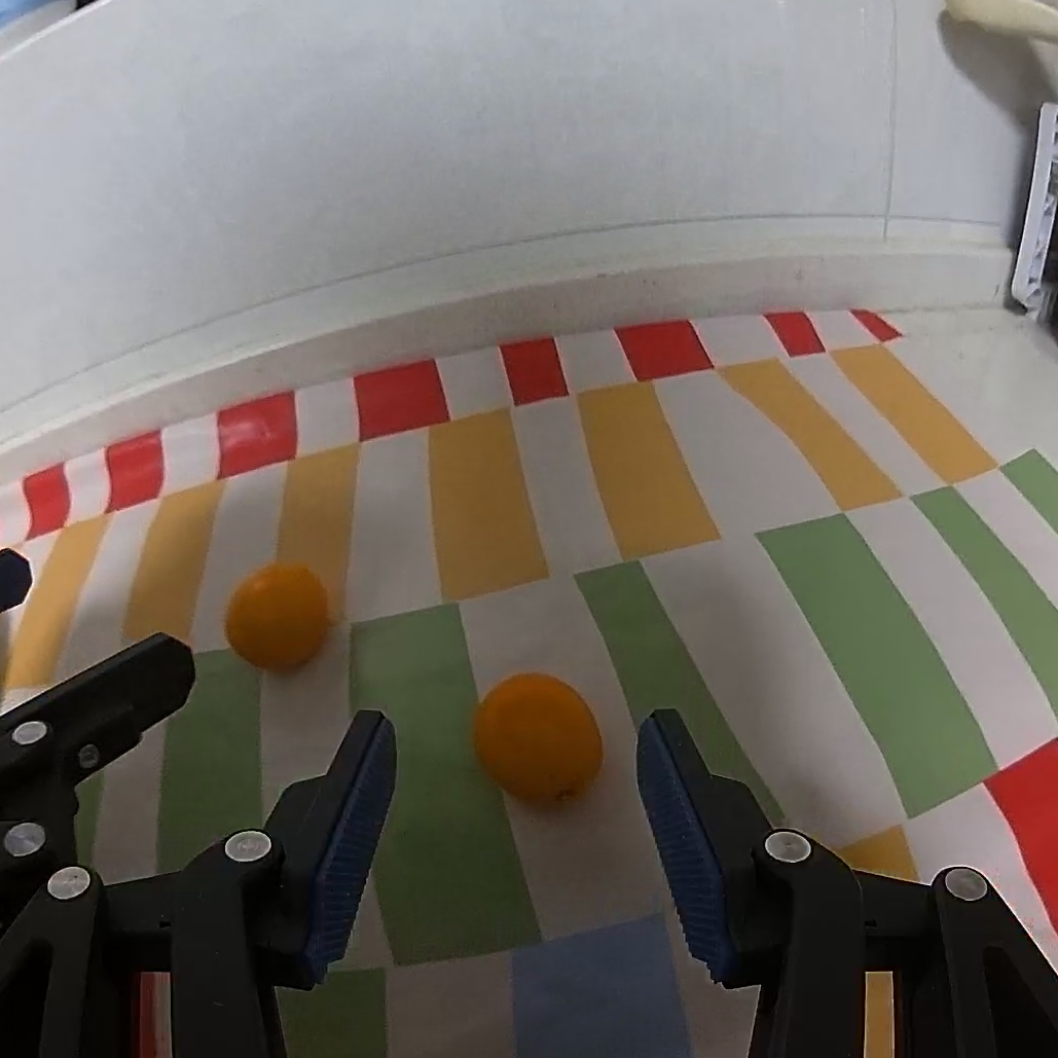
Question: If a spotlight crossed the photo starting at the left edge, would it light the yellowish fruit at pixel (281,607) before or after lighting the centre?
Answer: Before.

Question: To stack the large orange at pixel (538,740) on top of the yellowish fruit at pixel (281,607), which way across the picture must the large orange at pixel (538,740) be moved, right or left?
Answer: Left.

